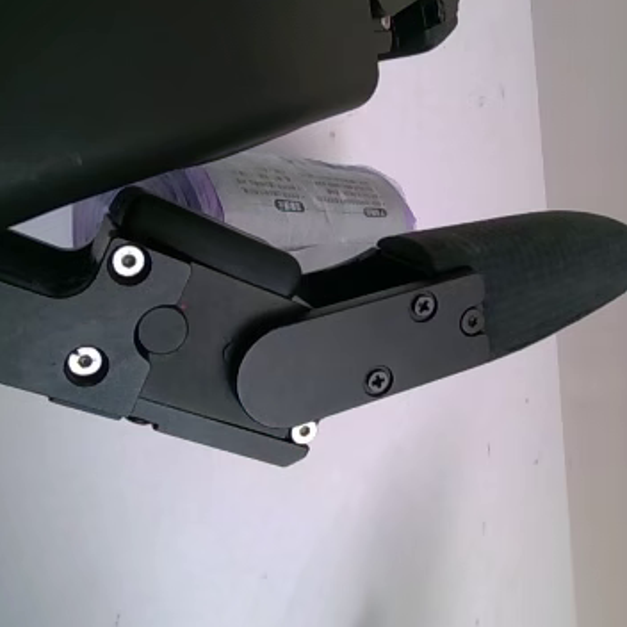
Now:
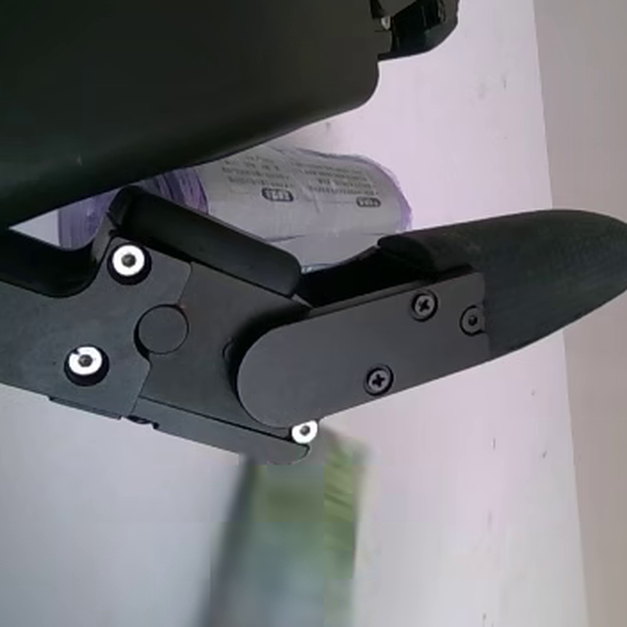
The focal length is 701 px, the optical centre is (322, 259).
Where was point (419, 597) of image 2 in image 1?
[415, 601]
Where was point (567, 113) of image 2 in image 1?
[564, 122]
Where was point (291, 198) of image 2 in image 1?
[302, 209]
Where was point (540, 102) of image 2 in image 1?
[538, 111]
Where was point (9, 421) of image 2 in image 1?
[22, 426]
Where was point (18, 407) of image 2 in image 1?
[31, 412]
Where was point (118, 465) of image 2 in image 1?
[127, 470]
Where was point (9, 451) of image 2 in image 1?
[22, 456]
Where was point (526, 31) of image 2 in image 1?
[525, 41]
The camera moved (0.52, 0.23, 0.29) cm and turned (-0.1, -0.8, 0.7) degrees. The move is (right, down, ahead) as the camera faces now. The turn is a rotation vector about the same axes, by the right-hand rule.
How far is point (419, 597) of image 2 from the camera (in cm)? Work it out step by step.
In image 1: (415, 601)
Lens distortion: small
Without the rotation = (415, 601) rotated by (0.1, 0.8, -0.7) degrees = (429, 599)
Disparity in x = 429 − 419 = 10 px
Pixels from centre = 429 − 322 = 107 px
Depth = (focal length × move right − pixels from centre × move ahead) ÷ disparity = (701 × 0.52 − 107 × 0.29) ÷ 10 = (364.52 − 31.03) ÷ 10 = 333.49 ÷ 10 = 33.3 cm
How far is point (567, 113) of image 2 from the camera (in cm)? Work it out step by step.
In image 1: (564, 122)
Lens distortion: small
Without the rotation = (564, 122) rotated by (0.1, 0.8, -0.7) degrees = (573, 117)
Disparity in x = 573 − 567 = 6 px, too small to triangulate
Estimated depth ≈ 45.2 cm
